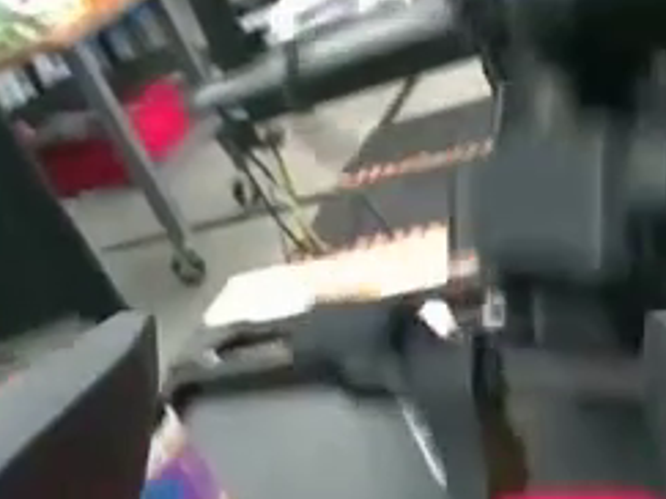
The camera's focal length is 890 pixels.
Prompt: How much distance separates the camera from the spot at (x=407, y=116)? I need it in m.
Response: 3.601

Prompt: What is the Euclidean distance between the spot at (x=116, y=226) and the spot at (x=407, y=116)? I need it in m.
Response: 1.341

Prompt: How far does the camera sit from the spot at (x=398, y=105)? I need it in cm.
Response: 371.8

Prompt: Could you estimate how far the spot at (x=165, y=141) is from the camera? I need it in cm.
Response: 331.8

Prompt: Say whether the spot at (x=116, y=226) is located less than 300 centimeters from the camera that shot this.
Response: no

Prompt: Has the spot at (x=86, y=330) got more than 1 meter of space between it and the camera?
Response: yes

